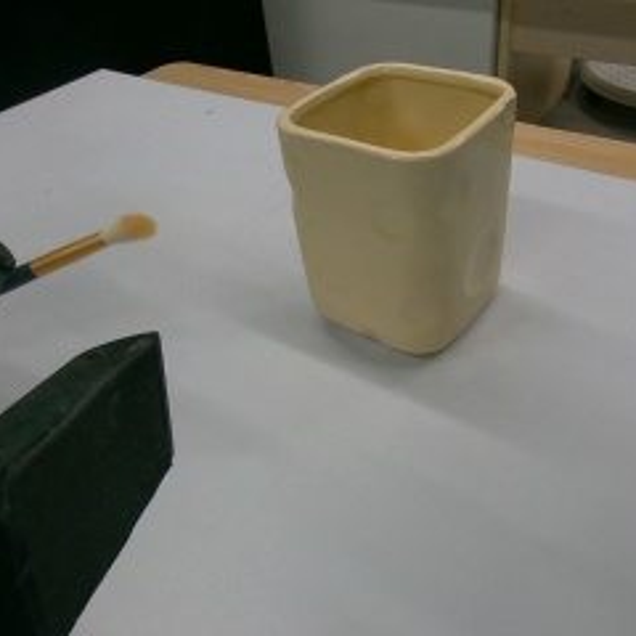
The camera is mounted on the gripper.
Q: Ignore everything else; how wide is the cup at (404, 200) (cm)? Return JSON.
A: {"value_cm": 9.5}
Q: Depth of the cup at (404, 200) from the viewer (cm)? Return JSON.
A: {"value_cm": 21.5}
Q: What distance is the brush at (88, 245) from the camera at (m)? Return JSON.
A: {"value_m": 0.228}
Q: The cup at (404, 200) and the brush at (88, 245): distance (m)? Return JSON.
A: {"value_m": 0.126}
